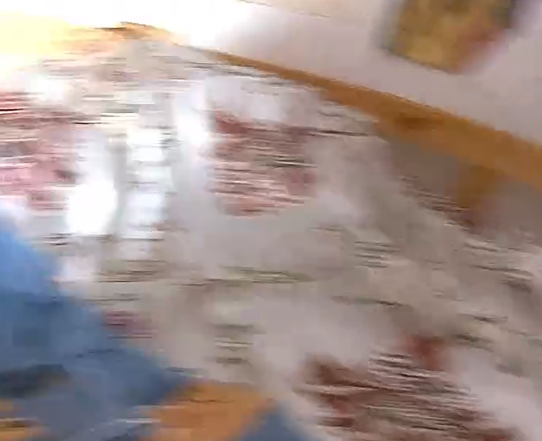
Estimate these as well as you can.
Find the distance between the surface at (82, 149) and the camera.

I'd say 19.6 in.

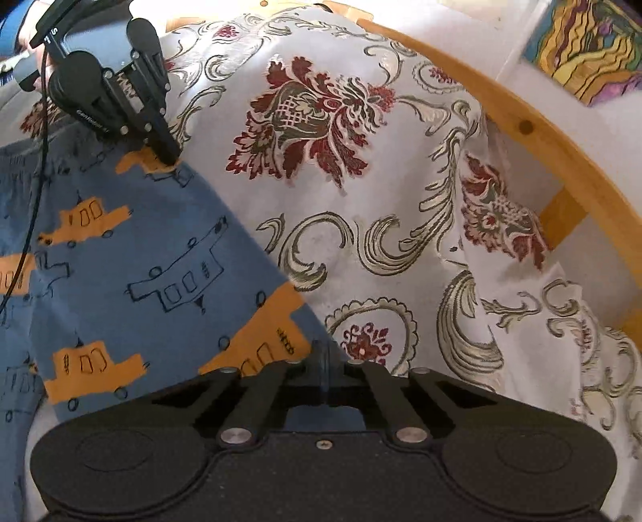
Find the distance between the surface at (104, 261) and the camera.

I'd say 7.3 in.

